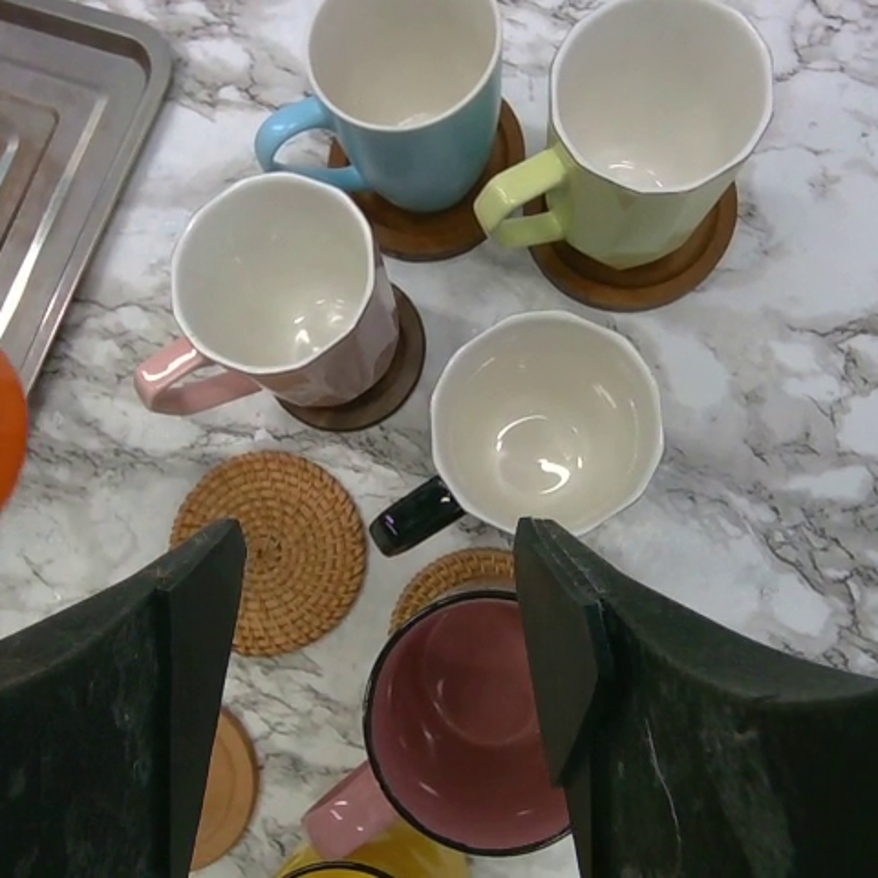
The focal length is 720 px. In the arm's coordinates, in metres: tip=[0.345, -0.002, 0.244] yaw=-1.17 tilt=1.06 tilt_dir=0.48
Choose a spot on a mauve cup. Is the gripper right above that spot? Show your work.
Mauve cup: at (454, 763)
Where the gripper would land: (450, 553)
Gap right in the picture ~ 0.003 m
Gap up in the picture ~ -0.091 m
Picture right, in the arm's axes = (cos(yaw), sin(yaw)) = (cos(-1.17), sin(-1.17)) = (0.390, -0.921)
Picture up, in the arm's axes = (-sin(yaw), cos(yaw)) = (0.921, 0.390)
Move = gap right * picture right + gap up * picture up = 0.003 * (0.390, -0.921) + (-0.091) * (0.921, 0.390) = (-0.083, -0.038) m
Goal = tip + move = (0.345, -0.002) + (-0.083, -0.038) = (0.262, -0.040) m
Distance to move = sqrt((-0.083)**2 + (-0.038)**2) = 0.091 m
Lined up (within 0.02 m)? 0.091 >= 0.02, so no
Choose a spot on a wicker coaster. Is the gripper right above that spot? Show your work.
Wicker coaster: at (295, 513)
Where the gripper would land: (450, 553)
Gap right in the picture ~ -0.082 m
Gap up in the picture ~ 0.022 m
Picture right, in the arm's axes = (cos(yaw), sin(yaw)) = (cos(-1.17), sin(-1.17)) = (0.390, -0.921)
Picture up, in the arm's axes = (-sin(yaw), cos(yaw)) = (0.921, 0.390)
Move = gap right * picture right + gap up * picture up = -0.082 * (0.390, -0.921) + 0.022 * (0.921, 0.390) = (-0.012, 0.084) m
Goal = tip + move = (0.345, -0.002) + (-0.012, 0.084) = (0.333, 0.082) m
Distance to move = sqrt((-0.012)**2 + 0.084**2) = 0.085 m
Lined up (within 0.02 m)? 0.085 >= 0.02, so no
